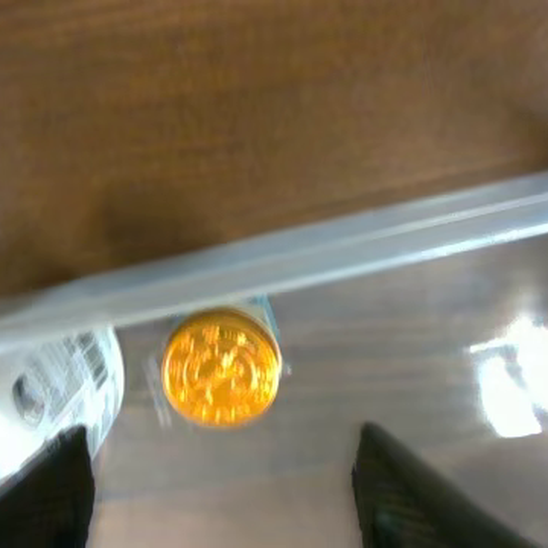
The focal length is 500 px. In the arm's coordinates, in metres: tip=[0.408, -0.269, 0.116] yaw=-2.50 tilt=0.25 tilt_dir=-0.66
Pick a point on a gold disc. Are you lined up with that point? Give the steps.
Gold disc: at (221, 356)
Spot straight below the gripper: (239, 333)
Error right in the picture ≈ -0.006 m
Error up in the picture ≈ -0.008 m
Picture right, in the arm's axes = (cos(yaw), sin(yaw)) = (cos(-2.50), sin(-2.50)) = (-0.801, -0.598)
Picture up, in the arm's axes = (-sin(yaw), cos(yaw)) = (0.598, -0.801)
Move = error right × picture right + error up × picture up = -0.006 × (-0.801, -0.598) + (-0.008) × (0.598, -0.801) = (0.000, 0.010) m
New position = tip + move = (0.408, -0.269) + (0.000, 0.010) = (0.408, -0.259) m
Length of the move = √(0.000² + 0.010²) = 0.010 m
Lined up (within 0.02 m)? 0.010 < 0.02, so yes
